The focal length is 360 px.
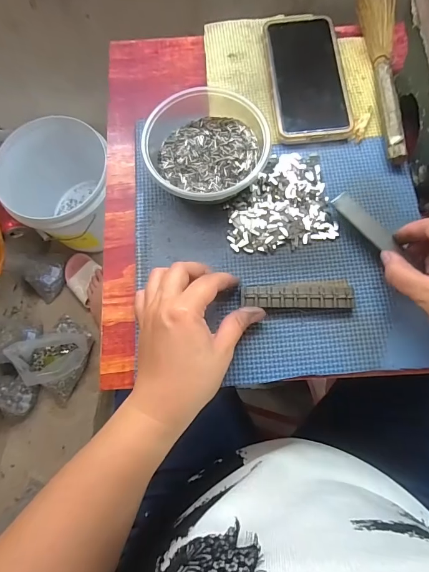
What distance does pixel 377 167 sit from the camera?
1.186 ft

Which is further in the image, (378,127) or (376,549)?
(378,127)

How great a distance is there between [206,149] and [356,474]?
35.5 cm

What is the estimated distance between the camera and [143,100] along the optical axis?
0.409 m

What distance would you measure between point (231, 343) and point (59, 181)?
0.931 meters

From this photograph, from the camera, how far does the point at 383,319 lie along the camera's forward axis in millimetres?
318

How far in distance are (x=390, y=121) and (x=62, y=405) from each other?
956 millimetres

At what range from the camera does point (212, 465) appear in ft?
1.248

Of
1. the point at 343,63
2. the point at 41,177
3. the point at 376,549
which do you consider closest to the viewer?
the point at 376,549

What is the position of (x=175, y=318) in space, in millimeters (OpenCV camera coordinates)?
(-28, 23, 260)

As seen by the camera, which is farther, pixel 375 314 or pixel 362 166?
pixel 362 166

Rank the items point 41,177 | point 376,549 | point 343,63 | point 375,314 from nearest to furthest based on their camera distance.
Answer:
1. point 376,549
2. point 375,314
3. point 343,63
4. point 41,177

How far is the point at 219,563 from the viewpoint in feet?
0.634

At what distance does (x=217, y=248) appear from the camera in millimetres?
340

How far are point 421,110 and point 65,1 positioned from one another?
0.591 meters

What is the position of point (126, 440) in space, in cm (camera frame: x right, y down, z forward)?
(-6.1, 10.9, 25.2)

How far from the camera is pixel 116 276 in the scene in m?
0.347

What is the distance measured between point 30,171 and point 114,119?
653 mm

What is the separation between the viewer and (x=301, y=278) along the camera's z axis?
13.14 inches

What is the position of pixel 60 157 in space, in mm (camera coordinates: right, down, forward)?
(-423, -353, 984)

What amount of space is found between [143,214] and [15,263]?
73.4cm

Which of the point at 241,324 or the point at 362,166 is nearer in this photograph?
the point at 241,324

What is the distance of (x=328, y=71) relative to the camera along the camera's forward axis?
38.2 cm
